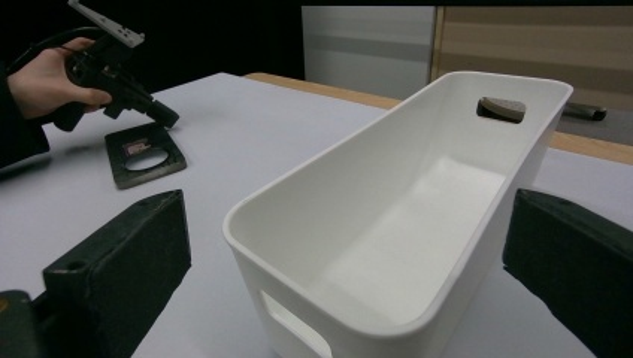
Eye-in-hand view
By what amount is pixel (278,64) deeper than pixel (450,140), in metres?
1.278 m
Does pixel (76,297) lie farther from the camera than the plate at (145,157)? Answer yes or no.
no
camera-to-pixel (490,61) minus camera-to-pixel (309,94), in metres?
0.745 m
I'm wondering how far the plate at (145,157) is from pixel (559,191). Use metres.
0.455 m
Which one's further back, pixel (559,191) or pixel (96,72)?
pixel (96,72)
